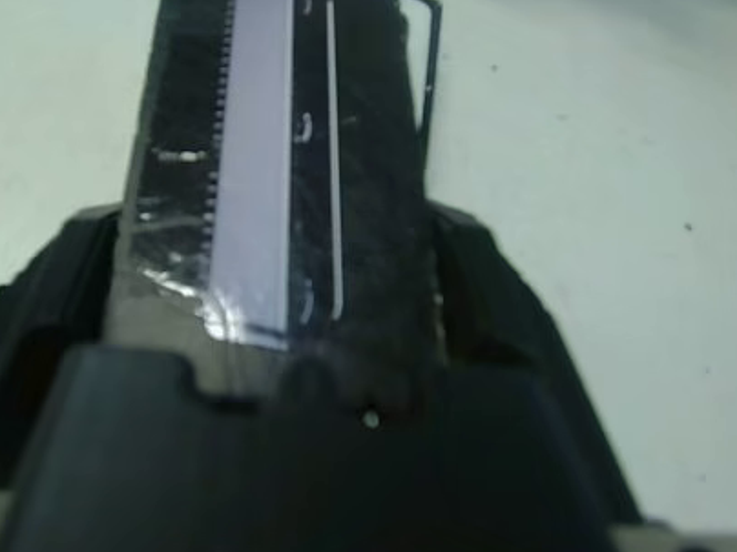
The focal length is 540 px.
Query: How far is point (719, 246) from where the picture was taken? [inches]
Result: 8.7 in.
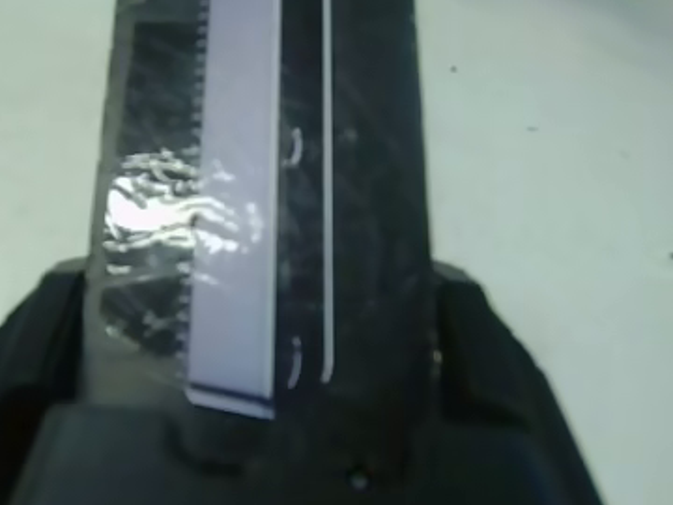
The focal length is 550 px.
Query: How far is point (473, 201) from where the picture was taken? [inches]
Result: 6.7 in.
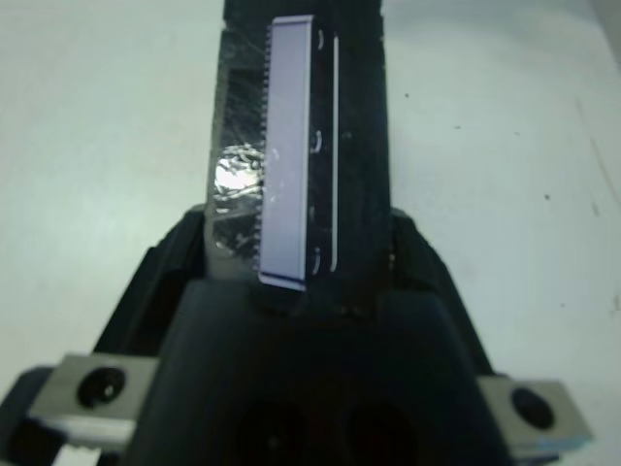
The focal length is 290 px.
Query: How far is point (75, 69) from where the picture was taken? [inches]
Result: 5.5 in.
